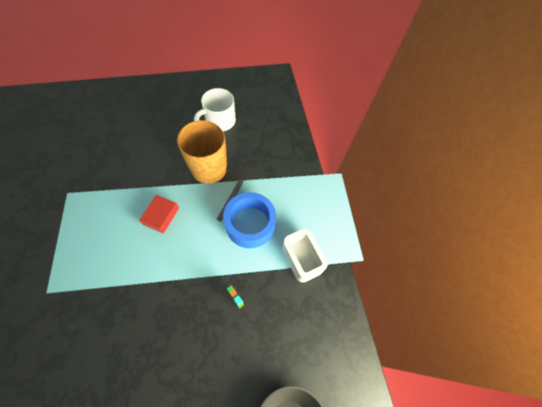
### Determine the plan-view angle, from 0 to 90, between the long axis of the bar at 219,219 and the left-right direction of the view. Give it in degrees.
66

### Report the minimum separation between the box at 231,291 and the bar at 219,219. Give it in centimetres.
13.8

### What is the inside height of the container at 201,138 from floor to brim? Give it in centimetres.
10.5

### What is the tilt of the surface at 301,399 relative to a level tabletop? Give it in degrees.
54

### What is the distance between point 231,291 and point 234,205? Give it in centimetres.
16.2

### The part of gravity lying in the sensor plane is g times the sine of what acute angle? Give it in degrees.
26

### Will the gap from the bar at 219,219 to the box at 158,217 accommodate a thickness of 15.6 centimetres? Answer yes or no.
no

